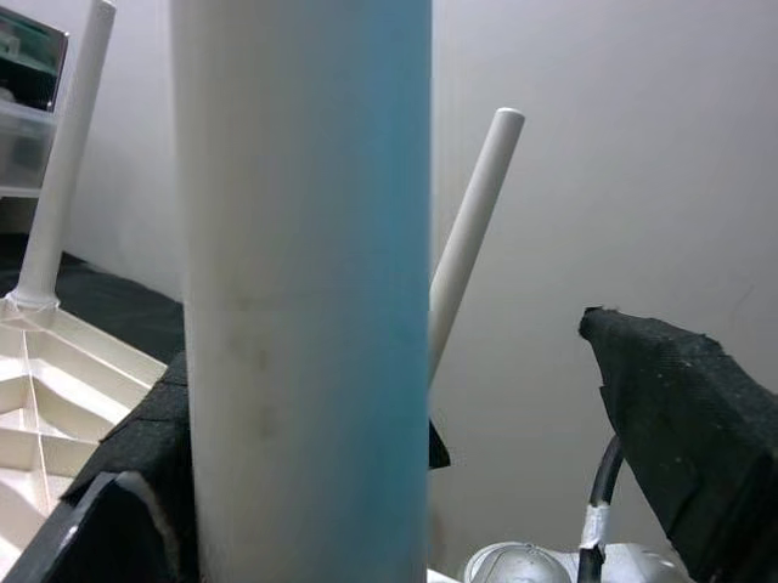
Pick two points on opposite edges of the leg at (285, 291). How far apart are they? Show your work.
Physical size ≈ 3.1 cm
Edge pixels: (185, 291), (427, 291)
Size in pixels = 427 - 185 = 242 px
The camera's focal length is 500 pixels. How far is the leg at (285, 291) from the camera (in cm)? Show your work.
Depth = focal length × physical size / size in pixels = 500 × 3.1 / 242 = 6.4 cm
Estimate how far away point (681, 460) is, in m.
0.070
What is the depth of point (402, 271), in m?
0.064
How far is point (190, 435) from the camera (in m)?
0.065
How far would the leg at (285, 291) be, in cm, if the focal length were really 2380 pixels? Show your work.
Depth = focal length × physical size / size in pixels = 2380 × 3.1 / 242 = 30.5 cm
